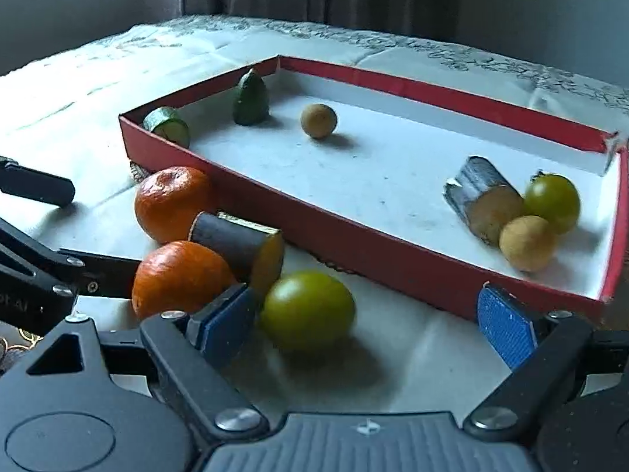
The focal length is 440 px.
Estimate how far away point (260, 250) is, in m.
0.176
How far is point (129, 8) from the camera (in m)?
0.875
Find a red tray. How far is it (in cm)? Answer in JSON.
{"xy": [371, 233], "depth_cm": 18.4}
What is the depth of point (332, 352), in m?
0.170
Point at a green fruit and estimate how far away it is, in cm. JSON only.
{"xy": [308, 310], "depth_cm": 15.5}
